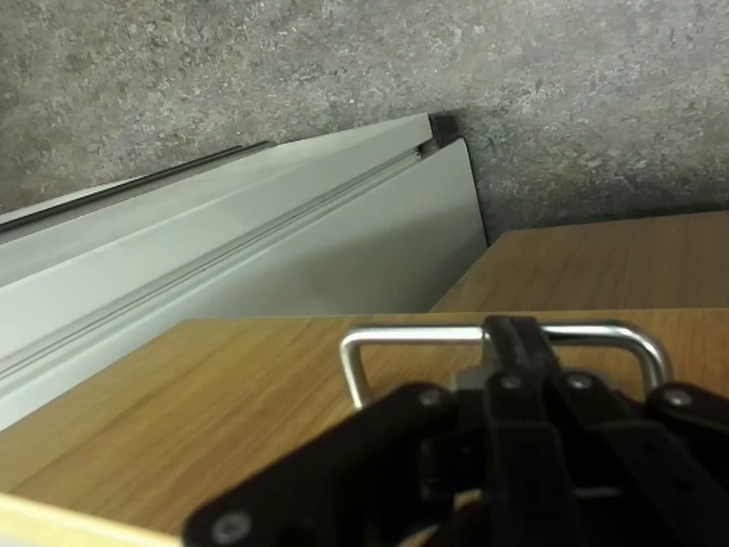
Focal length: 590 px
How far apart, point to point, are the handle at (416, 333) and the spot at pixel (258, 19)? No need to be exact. 1.04 meters
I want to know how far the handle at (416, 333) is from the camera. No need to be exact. 0.19 meters
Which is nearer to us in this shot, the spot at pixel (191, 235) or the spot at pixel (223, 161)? the spot at pixel (191, 235)
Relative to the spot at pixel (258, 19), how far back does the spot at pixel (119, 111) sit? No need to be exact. 0.28 meters
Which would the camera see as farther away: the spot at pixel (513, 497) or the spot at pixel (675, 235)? the spot at pixel (675, 235)
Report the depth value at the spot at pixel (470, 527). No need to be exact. 0.09 meters
